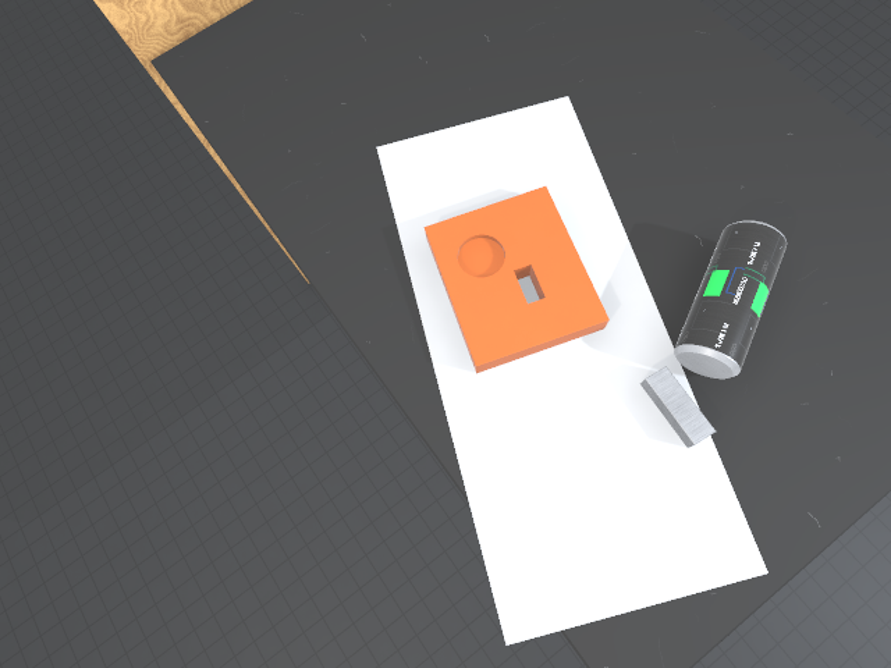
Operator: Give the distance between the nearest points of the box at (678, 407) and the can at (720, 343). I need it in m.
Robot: 0.012m
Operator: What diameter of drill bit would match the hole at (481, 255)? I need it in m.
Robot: 0.044m
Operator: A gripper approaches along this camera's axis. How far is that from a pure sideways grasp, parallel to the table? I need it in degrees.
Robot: 71 degrees
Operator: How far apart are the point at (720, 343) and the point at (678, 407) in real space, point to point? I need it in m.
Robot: 0.062m
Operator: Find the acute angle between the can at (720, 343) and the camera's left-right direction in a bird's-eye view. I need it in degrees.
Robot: 63 degrees
